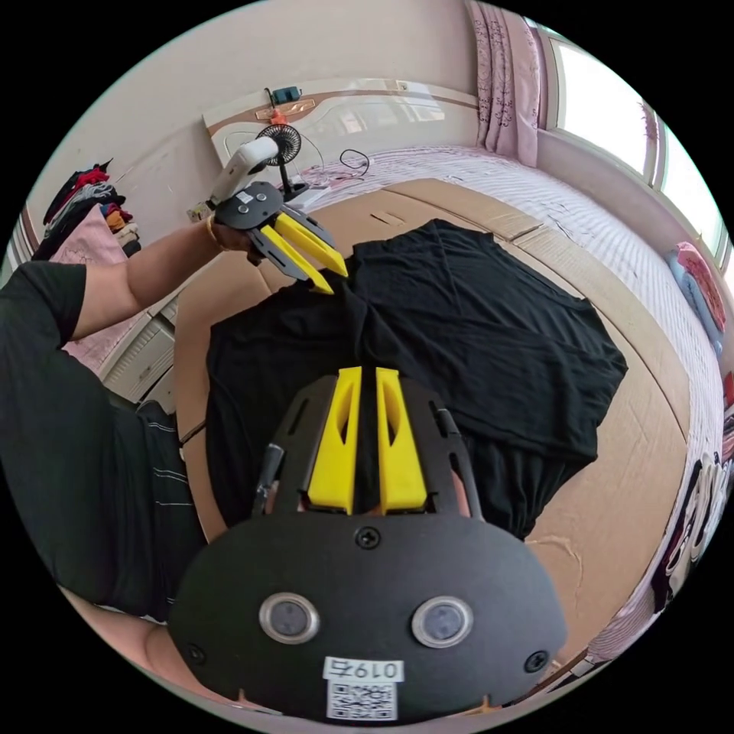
Input: Of the spot at (238,347) and the spot at (414,220), which sits deeper in the scene? Reply in plain English.
Output: Of the pair the spot at (238,347) and the spot at (414,220), the one farther out is the spot at (414,220).
Input: Can you estimate how far the spot at (238,347) is from the spot at (323,186)? Round it. Reply in plain English.
Output: The actual distance between the spot at (323,186) and the spot at (238,347) is close to 90 cm.
Input: From where this photo was taken, how far away is the spot at (326,547)? Round it. Reply in plain English.
Output: The estimated depth of the spot at (326,547) from the camera is 4 cm.
